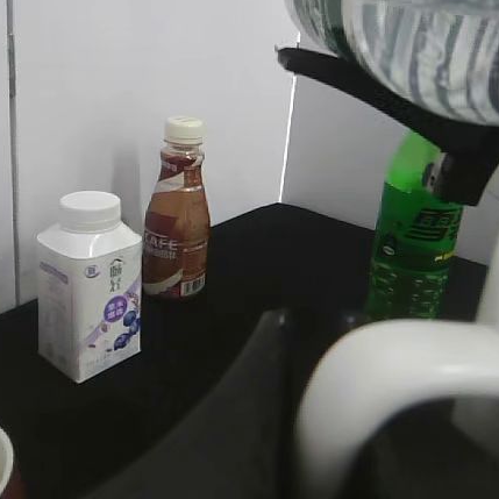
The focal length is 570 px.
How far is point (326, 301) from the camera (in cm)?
56.9
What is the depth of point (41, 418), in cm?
36.7
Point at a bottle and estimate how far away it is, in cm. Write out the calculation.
Location: (177, 216)
Opposite edges: (174, 298), (181, 118)
Span in pixels = sqrt((181 - 174)**2 + (298 - 118)**2) = 180 px
True span ~ 16.2 cm
Distance from the camera = focal length * true span / span in pixels = 570 * 16.2 / 180 = 51.3 cm
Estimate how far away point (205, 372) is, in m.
0.435
